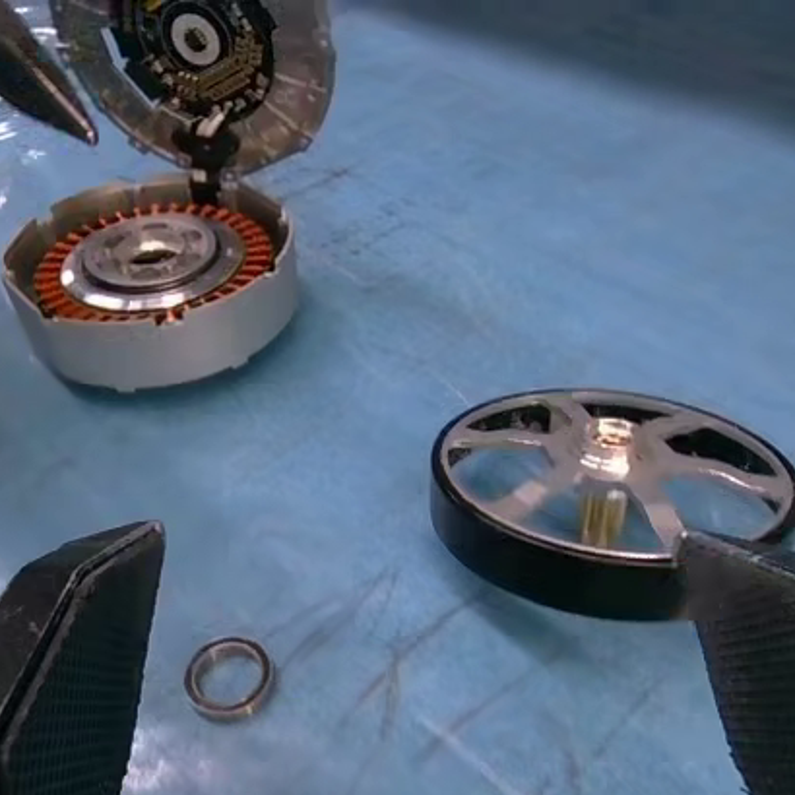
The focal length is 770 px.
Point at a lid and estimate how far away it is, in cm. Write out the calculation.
Pixel: (216, 86)
Edges: (86, 87), (332, 87)
Size in pixels = 332 − 86 = 246 px
Actual size ≈ 8.2 cm
Distance = focal length × actual size ÷ size in pixels = 770 × 8.2 ÷ 246 = 25.7 cm
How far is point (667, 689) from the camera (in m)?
0.172
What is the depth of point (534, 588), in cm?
16.0
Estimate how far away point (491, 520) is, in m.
0.164
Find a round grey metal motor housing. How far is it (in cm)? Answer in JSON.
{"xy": [117, 353], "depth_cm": 22.8}
